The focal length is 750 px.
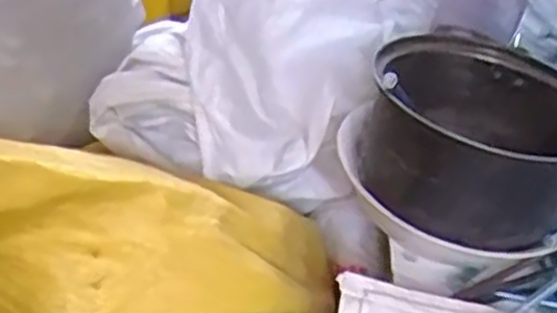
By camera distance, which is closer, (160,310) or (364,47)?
(160,310)

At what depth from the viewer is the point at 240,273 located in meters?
0.519

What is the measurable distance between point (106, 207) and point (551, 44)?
42.4cm

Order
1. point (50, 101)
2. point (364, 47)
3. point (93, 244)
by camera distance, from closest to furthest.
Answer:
point (93, 244) → point (50, 101) → point (364, 47)

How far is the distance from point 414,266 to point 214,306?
0.558ft

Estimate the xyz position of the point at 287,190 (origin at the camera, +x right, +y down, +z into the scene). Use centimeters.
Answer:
(0.8, 3.2, 70.2)

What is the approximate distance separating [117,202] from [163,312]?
0.260 ft

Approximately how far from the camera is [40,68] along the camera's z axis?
581 millimetres

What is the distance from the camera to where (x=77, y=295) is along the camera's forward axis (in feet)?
1.596

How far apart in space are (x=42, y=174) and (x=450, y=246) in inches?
10.63

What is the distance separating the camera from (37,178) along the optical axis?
0.464 metres

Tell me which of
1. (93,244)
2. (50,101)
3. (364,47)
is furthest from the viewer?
(364,47)

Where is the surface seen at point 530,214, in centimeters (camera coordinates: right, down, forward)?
(16.8, 3.9, 49.5)

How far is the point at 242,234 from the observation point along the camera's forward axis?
1.788 ft

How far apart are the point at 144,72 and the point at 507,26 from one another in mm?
307

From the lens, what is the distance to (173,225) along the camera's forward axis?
506 millimetres

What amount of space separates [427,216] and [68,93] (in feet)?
0.990

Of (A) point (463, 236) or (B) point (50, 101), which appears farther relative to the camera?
(B) point (50, 101)

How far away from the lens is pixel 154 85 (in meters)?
0.618

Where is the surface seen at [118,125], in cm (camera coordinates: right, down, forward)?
(-12.9, -2.5, 61.2)

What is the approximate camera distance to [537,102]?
0.570m

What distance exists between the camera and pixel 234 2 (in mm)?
620

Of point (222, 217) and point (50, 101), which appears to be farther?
point (50, 101)
